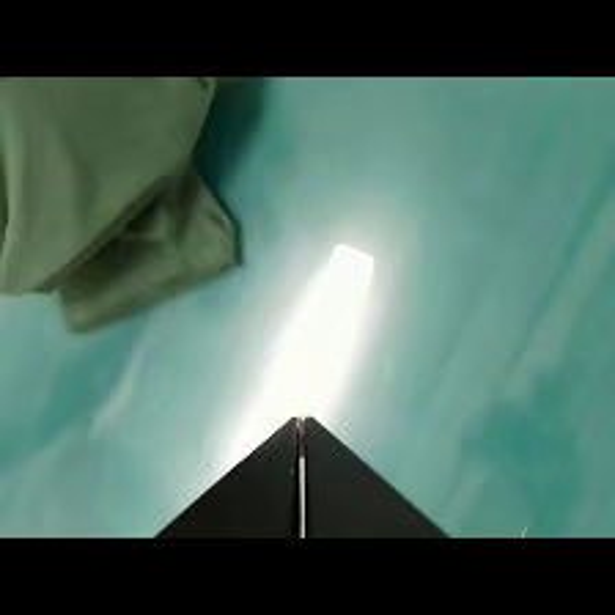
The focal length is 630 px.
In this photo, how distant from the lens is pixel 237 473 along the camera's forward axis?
130 millimetres

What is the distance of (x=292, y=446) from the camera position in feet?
0.48

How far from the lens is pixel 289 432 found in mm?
156

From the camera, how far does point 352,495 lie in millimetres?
118

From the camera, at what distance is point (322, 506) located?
0.396 ft

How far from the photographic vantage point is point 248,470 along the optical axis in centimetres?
13.1

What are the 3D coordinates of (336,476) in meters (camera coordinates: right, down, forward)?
(0.014, 0.027, 0.127)

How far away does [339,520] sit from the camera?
110mm

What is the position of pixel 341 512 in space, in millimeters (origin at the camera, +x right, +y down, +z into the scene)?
(13, 30, 112)

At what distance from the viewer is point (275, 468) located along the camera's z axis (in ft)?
0.44

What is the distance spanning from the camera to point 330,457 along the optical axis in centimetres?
13.8
